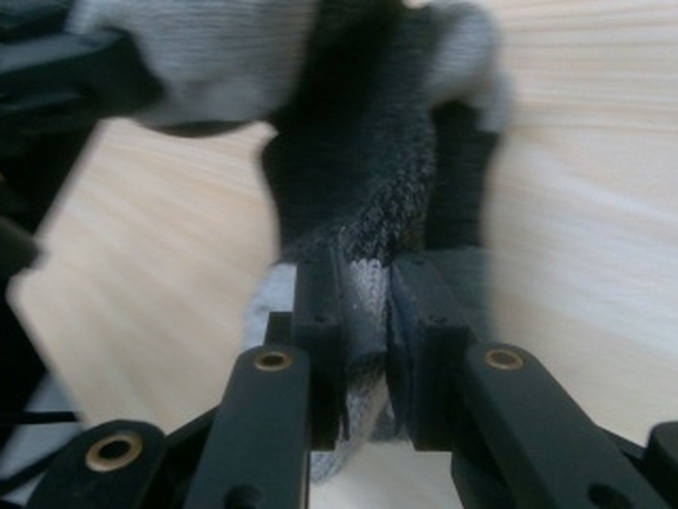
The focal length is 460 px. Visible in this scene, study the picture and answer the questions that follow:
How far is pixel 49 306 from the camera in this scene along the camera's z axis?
1.356ft

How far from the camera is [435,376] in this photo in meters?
0.07

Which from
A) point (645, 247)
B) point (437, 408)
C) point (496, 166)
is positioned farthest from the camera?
point (496, 166)

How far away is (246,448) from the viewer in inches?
2.03

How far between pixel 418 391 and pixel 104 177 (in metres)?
0.45

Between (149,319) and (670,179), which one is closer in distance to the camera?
(670,179)

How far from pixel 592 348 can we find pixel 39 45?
0.18 metres

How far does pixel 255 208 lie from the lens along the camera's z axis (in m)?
0.29

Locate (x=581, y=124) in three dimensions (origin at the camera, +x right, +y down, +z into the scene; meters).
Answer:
(0.098, -0.053, 0.190)

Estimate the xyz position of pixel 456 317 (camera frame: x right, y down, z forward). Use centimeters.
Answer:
(1.9, 1.0, 7.6)

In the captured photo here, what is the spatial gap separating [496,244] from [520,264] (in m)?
0.01

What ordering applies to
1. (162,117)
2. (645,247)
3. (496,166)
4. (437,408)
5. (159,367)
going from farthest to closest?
(159,367) → (496,166) → (645,247) → (162,117) → (437,408)

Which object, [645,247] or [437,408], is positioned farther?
[645,247]

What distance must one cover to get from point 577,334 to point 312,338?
0.13 metres

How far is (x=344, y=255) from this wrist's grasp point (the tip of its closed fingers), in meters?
0.01

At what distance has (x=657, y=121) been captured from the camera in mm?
174

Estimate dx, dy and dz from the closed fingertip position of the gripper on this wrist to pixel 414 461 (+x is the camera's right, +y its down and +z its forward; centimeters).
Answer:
(2.5, 7.3, 6.5)

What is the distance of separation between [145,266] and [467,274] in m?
0.25

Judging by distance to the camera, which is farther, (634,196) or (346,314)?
(634,196)

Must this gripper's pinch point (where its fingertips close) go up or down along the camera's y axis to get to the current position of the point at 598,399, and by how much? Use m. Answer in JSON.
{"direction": "down", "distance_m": 0.041}

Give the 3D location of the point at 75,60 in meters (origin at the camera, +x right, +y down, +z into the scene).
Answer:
(-0.055, -0.040, 0.092)

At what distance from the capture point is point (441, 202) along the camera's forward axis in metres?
0.20

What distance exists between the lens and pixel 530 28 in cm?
21.5

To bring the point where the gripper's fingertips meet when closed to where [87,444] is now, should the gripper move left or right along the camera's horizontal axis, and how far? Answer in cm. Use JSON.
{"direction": "left", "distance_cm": 3.4}

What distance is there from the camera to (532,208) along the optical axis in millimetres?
190

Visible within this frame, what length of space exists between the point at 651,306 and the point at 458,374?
0.391ft

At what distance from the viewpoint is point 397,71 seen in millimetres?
136
